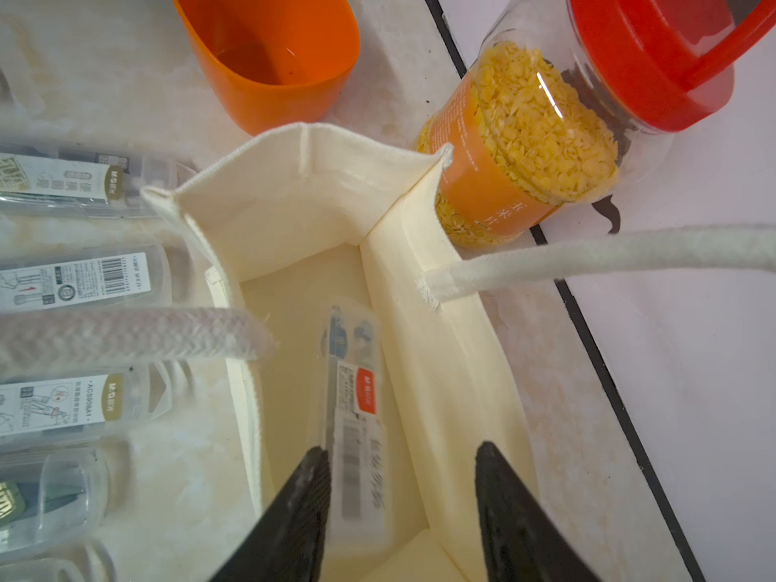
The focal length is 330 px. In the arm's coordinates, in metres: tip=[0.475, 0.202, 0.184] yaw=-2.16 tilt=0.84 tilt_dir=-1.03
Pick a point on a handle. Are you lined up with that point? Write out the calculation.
Handle: at (751, 27)
Where the gripper would land if lowered straight down: (305, 414)
Gap right in the picture: about 0.131 m
Gap up in the picture: about 0.157 m
Picture right, in the arm's axes = (cos(yaw), sin(yaw)) = (cos(-2.16), sin(-2.16)) = (-0.556, -0.831)
Picture up, in the arm's axes = (-sin(yaw), cos(yaw)) = (0.831, -0.556)
Move = gap right * picture right + gap up * picture up = 0.131 * (-0.556, -0.831) + 0.157 * (0.831, -0.556) = (0.058, -0.196) m
Goal = tip + move = (0.475, 0.202) + (0.058, -0.196) = (0.533, 0.006) m
Length of the move = sqrt(0.058^2 + (-0.196)^2) = 0.204 m
Lined up (within 0.02 m)? 0.204 >= 0.02, so no
